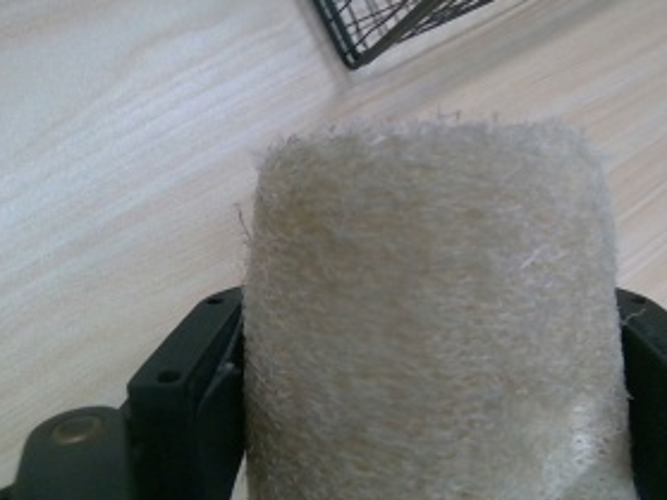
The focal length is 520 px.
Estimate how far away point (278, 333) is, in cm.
7.5
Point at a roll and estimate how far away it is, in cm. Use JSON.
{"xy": [433, 360], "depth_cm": 6.9}
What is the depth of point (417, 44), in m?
0.22
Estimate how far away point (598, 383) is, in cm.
7.4
